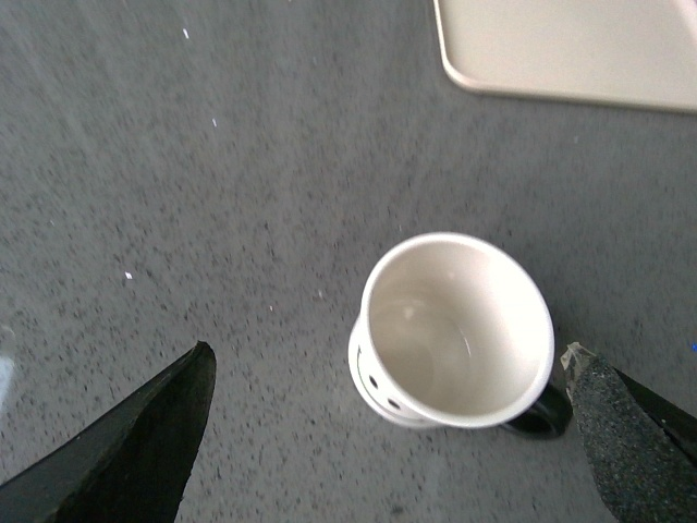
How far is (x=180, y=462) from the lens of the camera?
0.09 metres

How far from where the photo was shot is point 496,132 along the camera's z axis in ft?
1.13

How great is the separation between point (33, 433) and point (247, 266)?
14.8 cm

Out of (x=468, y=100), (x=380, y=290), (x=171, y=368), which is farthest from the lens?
(x=468, y=100)

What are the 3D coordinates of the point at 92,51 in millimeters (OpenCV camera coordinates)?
(-198, -168, 334)

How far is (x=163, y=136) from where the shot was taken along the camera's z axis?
1.021ft

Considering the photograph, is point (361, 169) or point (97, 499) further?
point (361, 169)

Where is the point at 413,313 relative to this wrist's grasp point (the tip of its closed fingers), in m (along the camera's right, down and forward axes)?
(0.034, 0.008, 0.181)

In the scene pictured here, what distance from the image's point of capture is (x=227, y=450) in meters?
0.25

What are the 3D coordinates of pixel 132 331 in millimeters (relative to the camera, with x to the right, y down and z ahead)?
(-131, 39, 262)

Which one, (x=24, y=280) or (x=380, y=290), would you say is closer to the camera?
(x=380, y=290)

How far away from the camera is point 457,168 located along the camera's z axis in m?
0.33

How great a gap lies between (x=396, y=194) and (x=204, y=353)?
0.24m

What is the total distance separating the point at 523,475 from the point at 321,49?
13.57 inches

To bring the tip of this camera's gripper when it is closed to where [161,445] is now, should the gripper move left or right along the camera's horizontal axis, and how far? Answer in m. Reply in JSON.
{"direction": "left", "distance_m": 0.042}

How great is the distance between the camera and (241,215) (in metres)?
0.29

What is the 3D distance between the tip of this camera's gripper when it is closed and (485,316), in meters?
0.17

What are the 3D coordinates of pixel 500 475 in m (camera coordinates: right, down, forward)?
(0.089, 0.122, 0.253)

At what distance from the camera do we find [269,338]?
27.3 centimetres

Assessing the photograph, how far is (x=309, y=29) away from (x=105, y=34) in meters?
0.16

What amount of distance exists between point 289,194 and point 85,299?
0.475 ft

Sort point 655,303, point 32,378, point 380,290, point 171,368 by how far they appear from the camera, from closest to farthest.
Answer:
1. point 171,368
2. point 380,290
3. point 32,378
4. point 655,303

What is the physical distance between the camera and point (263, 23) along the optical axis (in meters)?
0.36

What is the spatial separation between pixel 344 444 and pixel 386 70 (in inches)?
11.31

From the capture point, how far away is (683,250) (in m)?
0.33

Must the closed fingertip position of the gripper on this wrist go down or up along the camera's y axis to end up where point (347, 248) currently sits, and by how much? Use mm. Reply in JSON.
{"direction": "up", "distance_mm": 34}
